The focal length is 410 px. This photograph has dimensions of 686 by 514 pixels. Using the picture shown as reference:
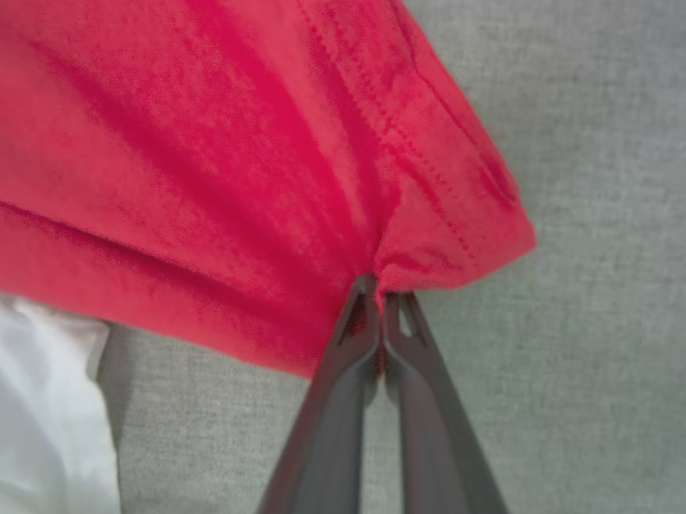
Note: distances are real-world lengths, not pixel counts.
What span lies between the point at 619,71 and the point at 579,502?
0.125m

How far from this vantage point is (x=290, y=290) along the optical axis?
11.2cm

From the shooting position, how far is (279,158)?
11.0 centimetres

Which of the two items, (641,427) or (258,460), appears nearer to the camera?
(641,427)

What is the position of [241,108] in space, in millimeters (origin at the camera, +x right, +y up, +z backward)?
(-26, 39, -109)

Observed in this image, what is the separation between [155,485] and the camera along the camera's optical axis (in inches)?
5.54

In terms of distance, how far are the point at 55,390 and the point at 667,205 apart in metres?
0.181

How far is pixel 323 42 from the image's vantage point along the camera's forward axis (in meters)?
0.100

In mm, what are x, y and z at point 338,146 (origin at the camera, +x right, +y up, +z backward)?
(-1, 28, -104)

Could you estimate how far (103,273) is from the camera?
0.118 m

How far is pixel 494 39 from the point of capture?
98 millimetres

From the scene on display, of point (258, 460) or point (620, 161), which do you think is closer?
point (620, 161)

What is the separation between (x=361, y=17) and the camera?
0.098 m

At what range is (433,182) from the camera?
0.102m

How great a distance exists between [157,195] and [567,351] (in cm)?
12.3

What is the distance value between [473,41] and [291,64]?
0.152 feet

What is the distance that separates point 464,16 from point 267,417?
0.127 m

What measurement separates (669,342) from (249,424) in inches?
5.00

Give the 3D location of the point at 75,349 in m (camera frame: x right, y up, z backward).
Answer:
(-0.081, -0.028, -0.127)

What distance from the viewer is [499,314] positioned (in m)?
0.109
